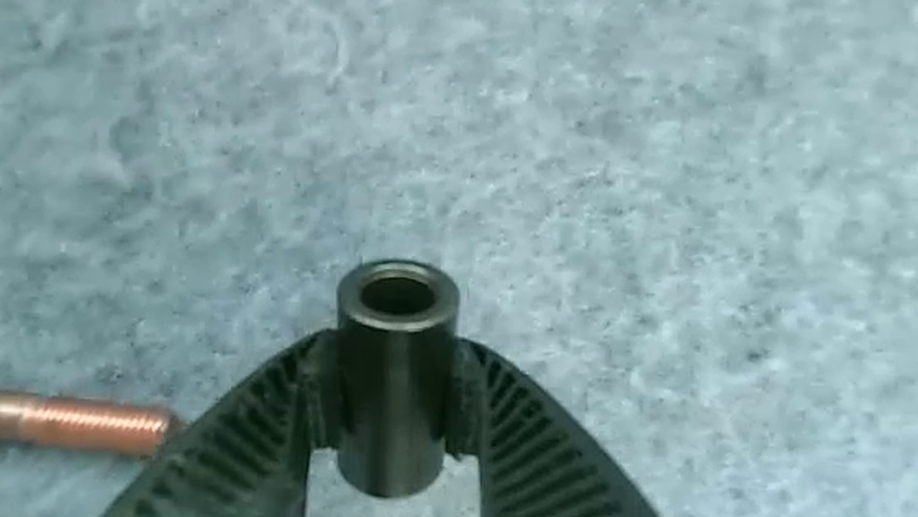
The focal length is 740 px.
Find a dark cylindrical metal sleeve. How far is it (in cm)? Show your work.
Location: (387, 458)
Endpoints: (398, 261), (398, 494)
Span in pixels = 494 − 261 = 233 px
Physical span ≈ 3.8 cm
Depth = focal length × physical span ÷ span in pixels = 740 × 3.8 ÷ 233 = 12.1 cm
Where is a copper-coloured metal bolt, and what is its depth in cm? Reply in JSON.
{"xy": [71, 422], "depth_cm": 15.3}
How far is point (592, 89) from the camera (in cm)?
14.9
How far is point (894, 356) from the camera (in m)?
0.144
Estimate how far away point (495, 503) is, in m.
0.090
